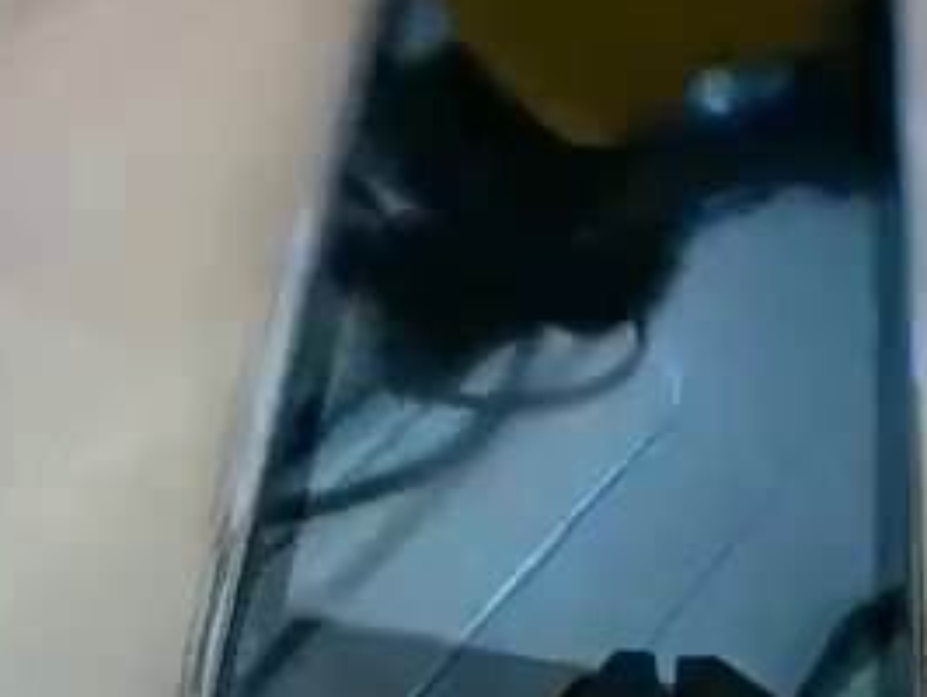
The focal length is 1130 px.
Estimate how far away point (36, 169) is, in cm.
14.4
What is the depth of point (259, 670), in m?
0.128
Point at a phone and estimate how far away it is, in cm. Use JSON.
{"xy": [580, 454], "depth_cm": 14.7}
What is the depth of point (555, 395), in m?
0.149
